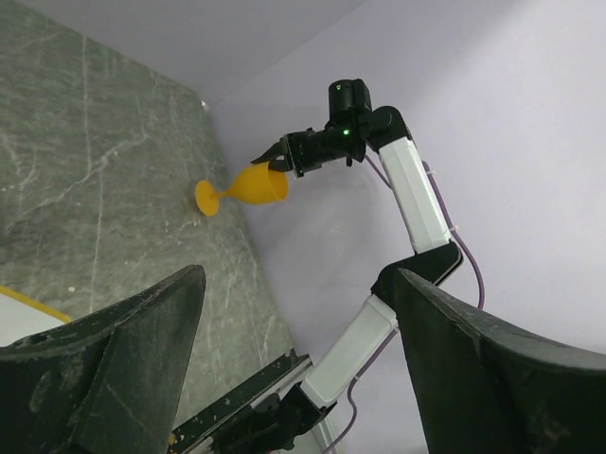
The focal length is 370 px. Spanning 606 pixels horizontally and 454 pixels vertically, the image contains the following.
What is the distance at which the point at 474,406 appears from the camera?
8.5cm

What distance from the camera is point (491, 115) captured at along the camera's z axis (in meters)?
0.758

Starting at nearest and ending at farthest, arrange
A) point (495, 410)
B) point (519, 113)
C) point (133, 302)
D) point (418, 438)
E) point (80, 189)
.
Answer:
point (495, 410), point (133, 302), point (80, 189), point (519, 113), point (418, 438)

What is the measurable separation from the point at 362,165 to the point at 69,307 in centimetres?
62.8

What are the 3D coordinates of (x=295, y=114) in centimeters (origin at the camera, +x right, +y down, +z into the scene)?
(-1.5, -28.4, 92.0)

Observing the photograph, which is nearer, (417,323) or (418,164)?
(417,323)

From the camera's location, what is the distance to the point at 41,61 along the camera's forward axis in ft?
1.884

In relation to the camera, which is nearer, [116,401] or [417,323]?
[116,401]

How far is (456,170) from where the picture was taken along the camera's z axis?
0.783 metres

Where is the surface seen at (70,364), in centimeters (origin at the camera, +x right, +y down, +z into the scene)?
(-4.3, 2.5, 6.7)

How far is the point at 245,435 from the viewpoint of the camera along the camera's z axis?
587 mm

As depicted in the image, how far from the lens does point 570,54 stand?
0.709 meters

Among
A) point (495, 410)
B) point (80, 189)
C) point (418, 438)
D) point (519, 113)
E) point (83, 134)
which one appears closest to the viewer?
point (495, 410)

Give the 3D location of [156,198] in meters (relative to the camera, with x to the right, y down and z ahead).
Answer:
(-0.266, -0.057, 0.676)

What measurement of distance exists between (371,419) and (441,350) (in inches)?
33.46

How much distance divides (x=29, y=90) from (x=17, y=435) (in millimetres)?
639

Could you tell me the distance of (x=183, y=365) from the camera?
133mm

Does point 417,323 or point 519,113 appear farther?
point 519,113

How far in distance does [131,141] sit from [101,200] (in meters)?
0.163

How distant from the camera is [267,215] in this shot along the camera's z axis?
93.6 cm

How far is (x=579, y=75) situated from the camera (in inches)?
27.74

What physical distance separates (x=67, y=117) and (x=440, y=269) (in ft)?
1.981

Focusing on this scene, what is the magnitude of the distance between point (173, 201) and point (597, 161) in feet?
2.673
